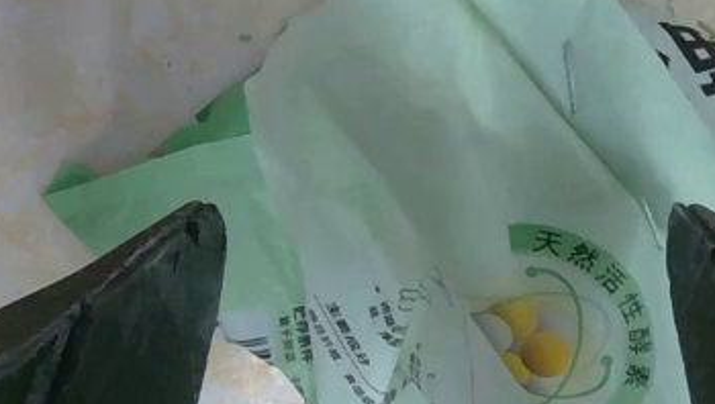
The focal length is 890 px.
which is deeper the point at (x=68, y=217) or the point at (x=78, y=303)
the point at (x=68, y=217)
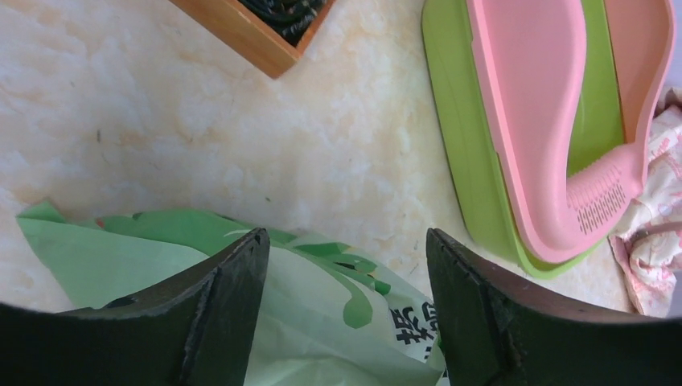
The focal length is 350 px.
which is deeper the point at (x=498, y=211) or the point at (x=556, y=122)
the point at (x=498, y=211)
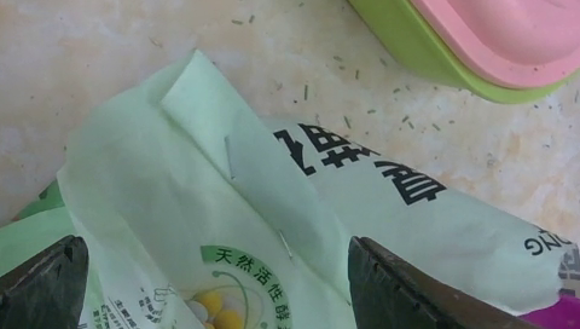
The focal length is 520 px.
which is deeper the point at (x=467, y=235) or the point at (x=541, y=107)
the point at (x=541, y=107)
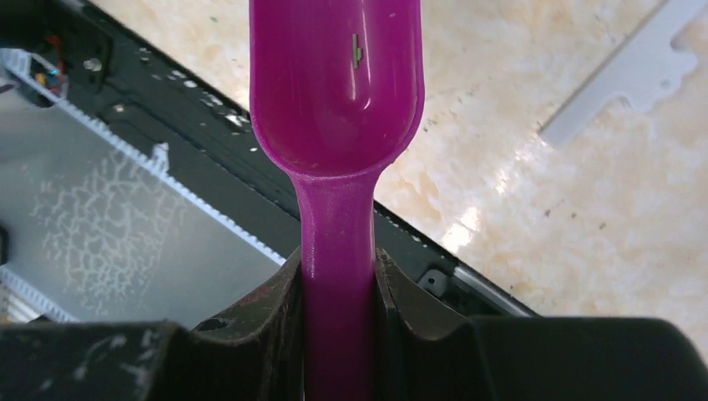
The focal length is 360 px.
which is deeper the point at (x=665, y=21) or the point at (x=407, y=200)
the point at (x=407, y=200)
